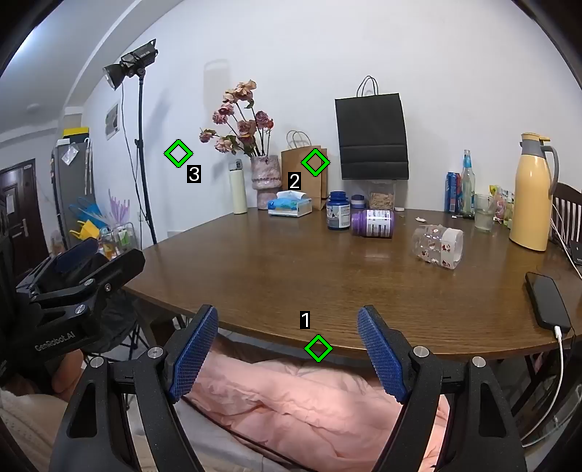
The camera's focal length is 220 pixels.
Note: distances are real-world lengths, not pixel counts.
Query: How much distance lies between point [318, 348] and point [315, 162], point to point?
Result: About 0.771m
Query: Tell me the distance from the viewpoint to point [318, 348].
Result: About 0.209m
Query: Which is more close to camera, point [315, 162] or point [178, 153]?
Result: Point [315, 162]
